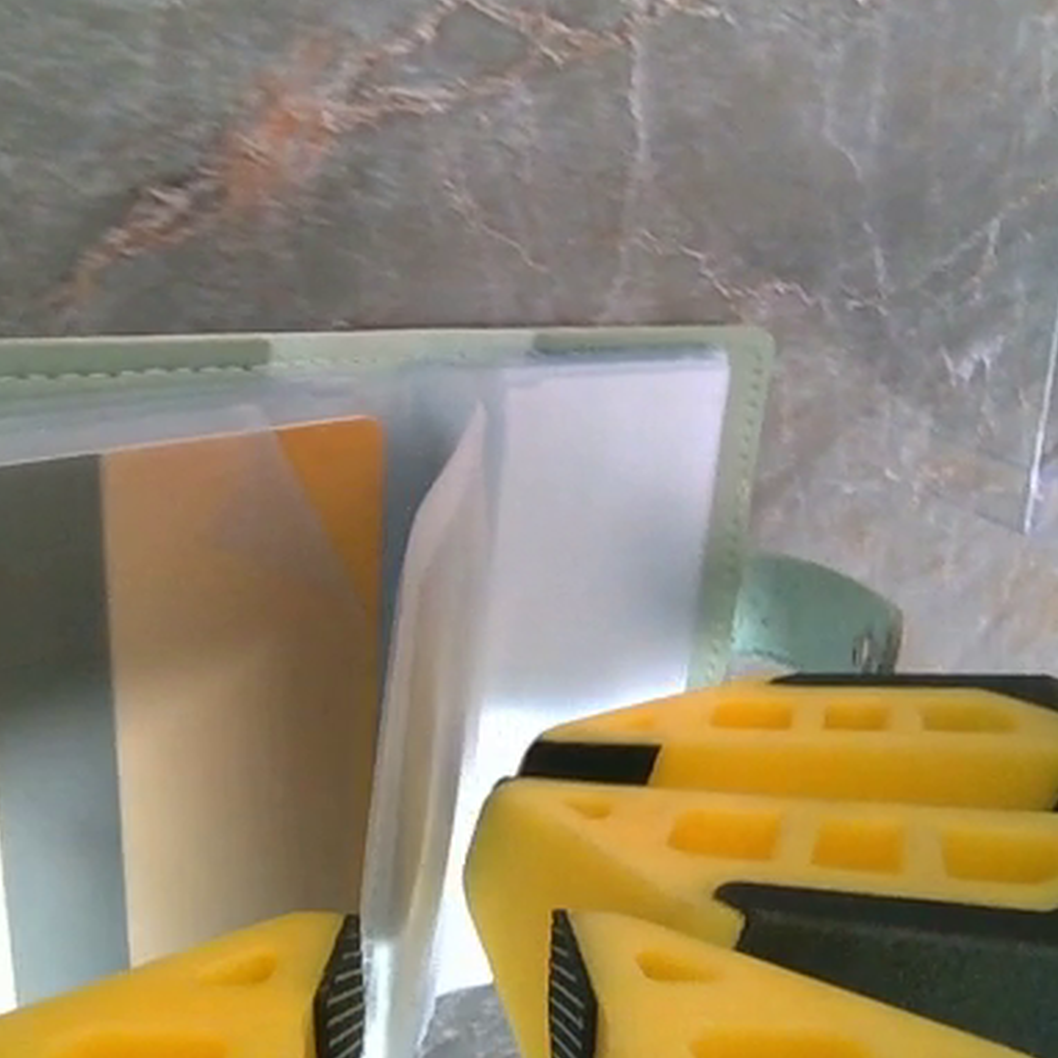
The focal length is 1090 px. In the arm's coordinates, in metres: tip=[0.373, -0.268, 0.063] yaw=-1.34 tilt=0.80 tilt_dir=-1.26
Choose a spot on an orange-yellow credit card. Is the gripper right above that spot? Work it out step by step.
Orange-yellow credit card: pixel (234, 691)
Spot straight below the gripper: (168, 760)
Offset right in the picture ~ 0.009 m
Offset up in the picture ~ 0.005 m
Picture right, in the arm's axes = (cos(yaw), sin(yaw)) = (cos(-1.34), sin(-1.34)) = (0.229, -0.973)
Picture up, in the arm's axes = (-sin(yaw), cos(yaw)) = (0.973, 0.229)
Move = offset right * picture right + offset up * picture up = 0.009 * (0.229, -0.973) + 0.005 * (0.973, 0.229) = (0.007, -0.008) m
Goal = tip + move = (0.373, -0.268) + (0.007, -0.008) = (0.380, -0.276) m
Distance to move = sqrt(0.007**2 + (-0.008)**2) = 0.011 m
Lined up (within 0.02 m)? 0.011 < 0.02, so yes
